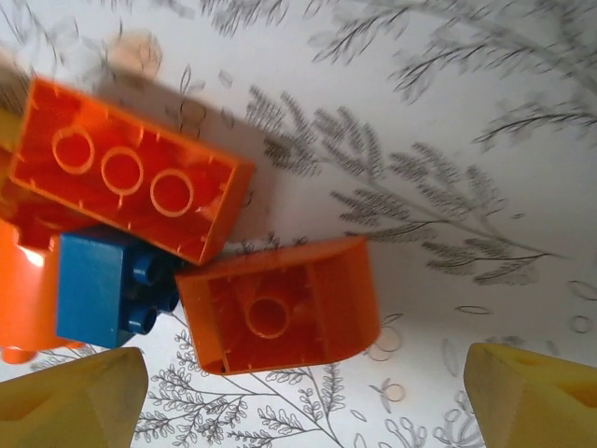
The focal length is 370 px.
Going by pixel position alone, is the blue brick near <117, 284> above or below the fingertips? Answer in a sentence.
In the image, the blue brick near <117, 284> is above the fingertips.

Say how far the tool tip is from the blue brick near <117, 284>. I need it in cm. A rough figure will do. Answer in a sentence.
The blue brick near <117, 284> is 6 centimeters away.

